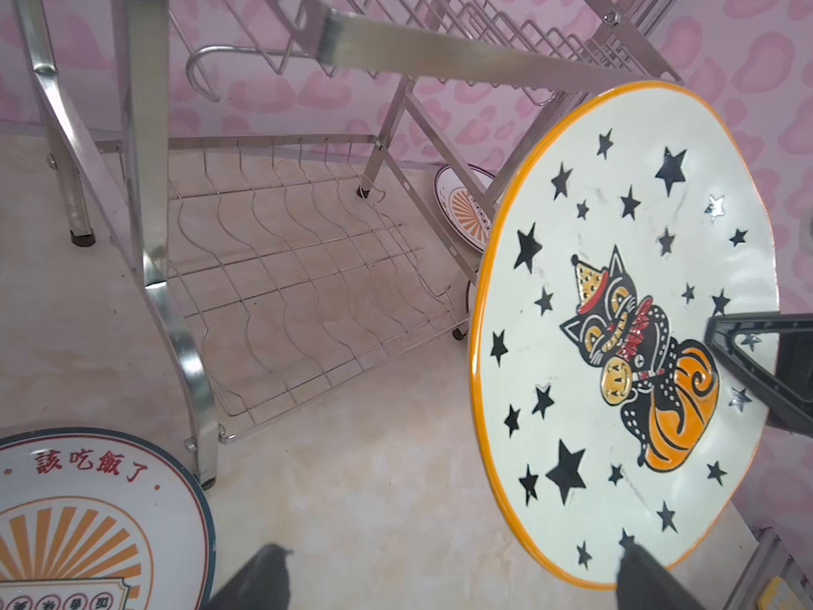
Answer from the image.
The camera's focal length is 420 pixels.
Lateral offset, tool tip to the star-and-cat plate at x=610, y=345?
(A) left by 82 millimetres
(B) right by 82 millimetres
B
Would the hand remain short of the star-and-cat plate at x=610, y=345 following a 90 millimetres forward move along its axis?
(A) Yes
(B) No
A
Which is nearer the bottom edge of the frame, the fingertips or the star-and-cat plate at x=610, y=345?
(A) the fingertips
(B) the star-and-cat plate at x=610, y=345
A
